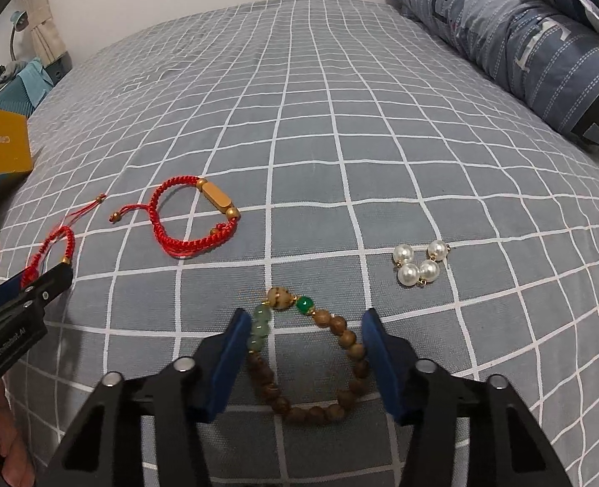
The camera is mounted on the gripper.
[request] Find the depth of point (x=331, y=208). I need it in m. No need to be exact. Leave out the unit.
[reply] 0.15
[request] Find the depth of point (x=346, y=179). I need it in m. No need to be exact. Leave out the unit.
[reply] 0.17
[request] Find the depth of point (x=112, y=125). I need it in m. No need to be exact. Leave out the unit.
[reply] 0.27
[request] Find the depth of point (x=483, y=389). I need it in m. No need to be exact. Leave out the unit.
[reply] 0.06
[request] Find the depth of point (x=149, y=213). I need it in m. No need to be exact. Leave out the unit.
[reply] 0.15
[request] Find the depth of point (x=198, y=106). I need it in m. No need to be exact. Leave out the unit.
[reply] 0.26
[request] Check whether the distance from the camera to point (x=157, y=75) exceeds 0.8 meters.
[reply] no
